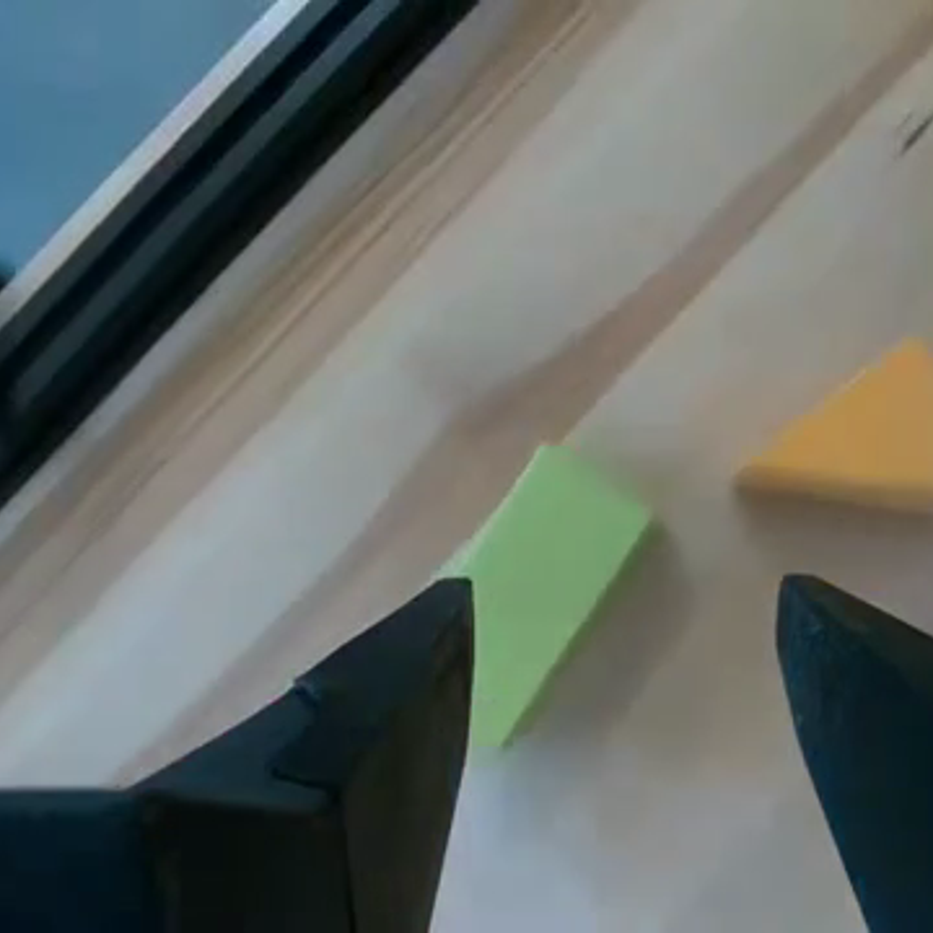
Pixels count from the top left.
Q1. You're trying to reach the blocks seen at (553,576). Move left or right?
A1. In the photo, the blocks seen at (553,576) are found to the left of the gripper.

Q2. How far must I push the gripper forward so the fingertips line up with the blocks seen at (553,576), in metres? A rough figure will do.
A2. Ignoring sideways offset, the blocks seen at (553,576) are ahead of the fingertips along the gripper's pointing direction by 0.07 m.

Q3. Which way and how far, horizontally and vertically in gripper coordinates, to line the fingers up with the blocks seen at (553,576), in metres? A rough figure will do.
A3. In the gripper's own frame, pointing the fingers straight at the blocks seen at (553,576) calls for a shift of 0.01 m left and 0.03 m down.

